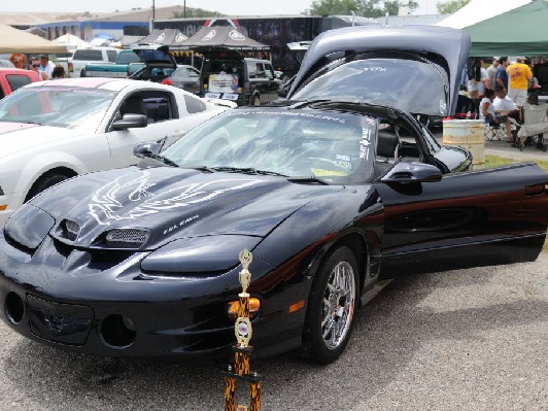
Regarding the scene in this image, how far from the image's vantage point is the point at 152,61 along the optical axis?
24.3 metres

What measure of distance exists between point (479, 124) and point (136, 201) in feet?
18.5

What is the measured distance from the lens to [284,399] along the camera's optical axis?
3373mm

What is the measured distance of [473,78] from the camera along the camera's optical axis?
57.8 ft

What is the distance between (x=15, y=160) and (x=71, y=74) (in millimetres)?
25069

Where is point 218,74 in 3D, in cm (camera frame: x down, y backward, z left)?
(-358, -1898, 151)

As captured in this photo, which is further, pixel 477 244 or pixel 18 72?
pixel 18 72

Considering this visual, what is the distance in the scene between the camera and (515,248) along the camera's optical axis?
4686mm

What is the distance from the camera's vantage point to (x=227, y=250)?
322cm

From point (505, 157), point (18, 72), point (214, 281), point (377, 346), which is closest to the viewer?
point (214, 281)

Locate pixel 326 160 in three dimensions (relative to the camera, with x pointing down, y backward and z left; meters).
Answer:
(-0.29, -4.42, -0.33)

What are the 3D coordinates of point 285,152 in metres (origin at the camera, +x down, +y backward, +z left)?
(-0.34, -4.50, -0.08)

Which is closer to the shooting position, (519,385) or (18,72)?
(519,385)

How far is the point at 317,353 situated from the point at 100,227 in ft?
4.24

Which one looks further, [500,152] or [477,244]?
[500,152]

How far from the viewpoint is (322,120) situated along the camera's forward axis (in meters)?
4.75

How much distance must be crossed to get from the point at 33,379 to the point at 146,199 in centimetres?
108

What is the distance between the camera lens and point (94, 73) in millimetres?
25851

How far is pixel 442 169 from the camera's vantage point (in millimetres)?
5367

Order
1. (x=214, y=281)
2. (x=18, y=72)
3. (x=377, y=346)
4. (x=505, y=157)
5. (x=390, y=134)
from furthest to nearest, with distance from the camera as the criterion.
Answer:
(x=505, y=157) > (x=18, y=72) > (x=390, y=134) > (x=377, y=346) > (x=214, y=281)

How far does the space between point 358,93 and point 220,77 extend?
438 inches

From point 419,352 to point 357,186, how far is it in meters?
1.04

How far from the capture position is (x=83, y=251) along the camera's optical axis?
334 cm
